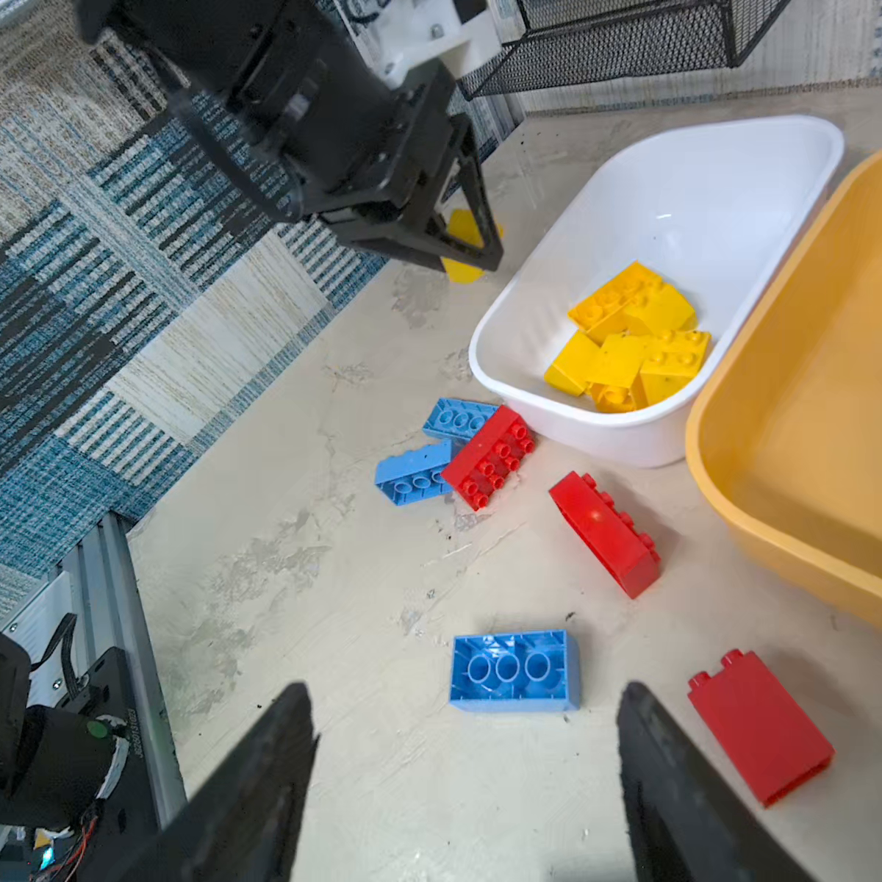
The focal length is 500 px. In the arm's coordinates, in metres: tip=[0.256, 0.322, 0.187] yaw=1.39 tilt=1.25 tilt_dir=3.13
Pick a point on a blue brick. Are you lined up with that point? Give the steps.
Blue brick: pixel (511, 672)
Spot straight below the gripper: (650, 837)
Gap right in the image: about -0.055 m
Gap up in the image: about 0.066 m
Image right, in the arm's axes = (cos(yaw), sin(yaw)) = (cos(1.39), sin(1.39)) = (0.180, 0.984)
Image up, in the arm's axes = (-sin(yaw), cos(yaw)) = (-0.984, 0.180)
Move = gap right * image right + gap up * image up = -0.055 * (0.180, 0.984) + 0.066 * (-0.984, 0.180) = (-0.075, -0.042) m
Goal = tip + move = (0.256, 0.322) + (-0.075, -0.042) = (0.181, 0.280) m
Length of the move = sqrt((-0.075)^2 + (-0.042)^2) = 0.086 m
Lined up (within 0.02 m)? 0.086 >= 0.02, so no
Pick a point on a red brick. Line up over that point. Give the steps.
Red brick: pixel (761, 732)
Spot straight below the gripper: (650, 837)
Gap right in the image: about 0.052 m
Gap up in the image: about 0.025 m
Image right, in the arm's axes = (cos(yaw), sin(yaw)) = (cos(1.39), sin(1.39)) = (0.180, 0.984)
Image up, in the arm's axes = (-sin(yaw), cos(yaw)) = (-0.984, 0.180)
Move = gap right * image right + gap up * image up = 0.052 * (0.180, 0.984) + 0.025 * (-0.984, 0.180) = (-0.015, 0.056) m
Goal = tip + move = (0.256, 0.322) + (-0.015, 0.056) = (0.241, 0.378) m
Length of the move = sqrt((-0.015)^2 + 0.056^2) = 0.058 m
Lined up already (within 0.02 m)? 0.058 >= 0.02, so no
